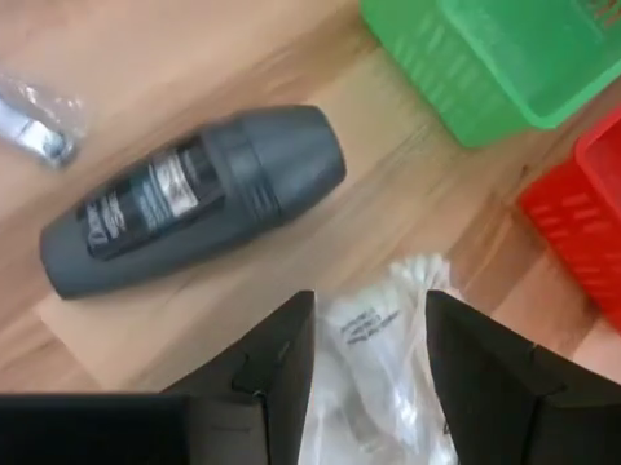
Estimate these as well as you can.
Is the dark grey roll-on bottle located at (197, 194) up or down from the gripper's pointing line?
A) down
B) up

B

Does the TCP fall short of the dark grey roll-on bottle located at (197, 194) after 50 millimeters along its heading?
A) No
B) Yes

A

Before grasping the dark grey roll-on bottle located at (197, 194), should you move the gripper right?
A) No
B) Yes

A

